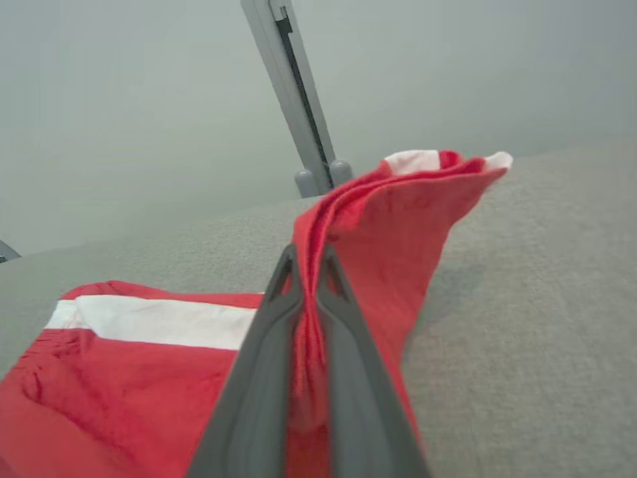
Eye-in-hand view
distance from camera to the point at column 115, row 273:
32.6 centimetres
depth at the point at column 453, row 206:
14.6 centimetres
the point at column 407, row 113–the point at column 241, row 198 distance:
35.9 centimetres
